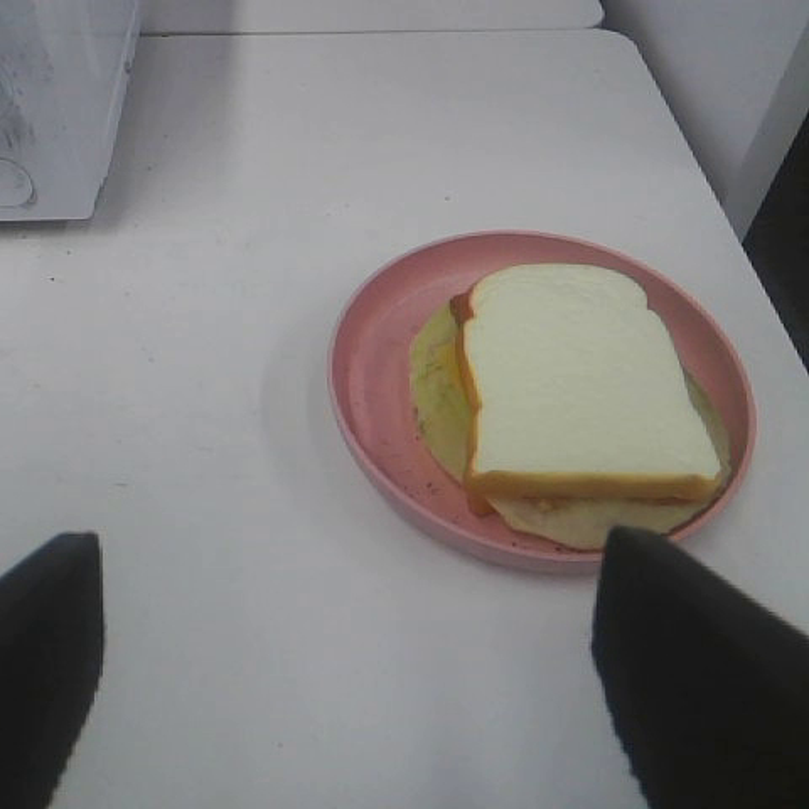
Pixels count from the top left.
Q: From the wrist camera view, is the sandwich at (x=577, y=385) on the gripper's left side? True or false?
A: false
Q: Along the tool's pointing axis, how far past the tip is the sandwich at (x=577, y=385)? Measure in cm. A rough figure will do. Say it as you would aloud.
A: twenty-five centimetres
